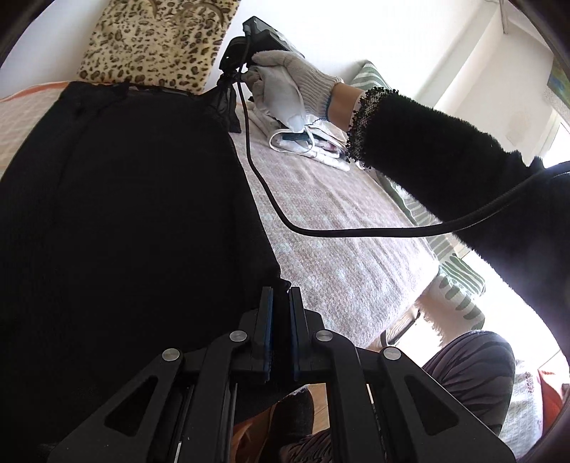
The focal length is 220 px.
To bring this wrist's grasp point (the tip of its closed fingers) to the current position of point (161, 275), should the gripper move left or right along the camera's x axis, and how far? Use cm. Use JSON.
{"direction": "left", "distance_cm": 7.3}

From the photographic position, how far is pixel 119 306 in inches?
3.65

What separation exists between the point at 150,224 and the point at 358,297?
0.207 meters

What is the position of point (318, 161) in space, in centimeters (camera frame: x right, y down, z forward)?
(8.2, -16.3, 45.9)

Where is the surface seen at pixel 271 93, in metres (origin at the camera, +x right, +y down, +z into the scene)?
(-0.012, -0.176, 0.230)

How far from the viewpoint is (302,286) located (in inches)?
7.35

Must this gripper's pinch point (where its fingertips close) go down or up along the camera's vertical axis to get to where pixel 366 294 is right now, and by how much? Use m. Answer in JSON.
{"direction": "down", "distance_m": 0.030}

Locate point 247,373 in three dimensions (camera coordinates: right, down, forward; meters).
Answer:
(-0.011, 0.045, 0.061)

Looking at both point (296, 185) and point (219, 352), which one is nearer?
point (219, 352)

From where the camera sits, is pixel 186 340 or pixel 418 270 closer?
pixel 186 340

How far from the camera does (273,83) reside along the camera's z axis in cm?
22.4

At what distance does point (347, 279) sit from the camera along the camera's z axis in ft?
0.745

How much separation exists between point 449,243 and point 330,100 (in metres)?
1.048

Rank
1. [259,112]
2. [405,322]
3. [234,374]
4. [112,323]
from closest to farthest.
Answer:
[234,374] < [112,323] < [259,112] < [405,322]

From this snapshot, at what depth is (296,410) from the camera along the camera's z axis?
358 mm

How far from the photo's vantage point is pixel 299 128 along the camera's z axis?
273 millimetres

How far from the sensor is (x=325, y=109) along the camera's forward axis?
0.765ft

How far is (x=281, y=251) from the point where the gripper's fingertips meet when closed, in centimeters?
7.8

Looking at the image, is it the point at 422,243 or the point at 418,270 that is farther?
the point at 422,243

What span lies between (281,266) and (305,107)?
0.640 ft

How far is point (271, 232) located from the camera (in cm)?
21.8

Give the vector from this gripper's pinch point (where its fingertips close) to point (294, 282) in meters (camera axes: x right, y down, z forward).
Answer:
(0.011, 0.005, 0.054)

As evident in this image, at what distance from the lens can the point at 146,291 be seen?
0.107 metres

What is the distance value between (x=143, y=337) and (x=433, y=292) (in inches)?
26.22

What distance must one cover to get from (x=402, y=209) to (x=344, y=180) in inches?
10.85

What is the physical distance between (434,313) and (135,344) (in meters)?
0.696

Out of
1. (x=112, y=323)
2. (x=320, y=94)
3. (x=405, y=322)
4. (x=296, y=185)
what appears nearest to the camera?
(x=112, y=323)
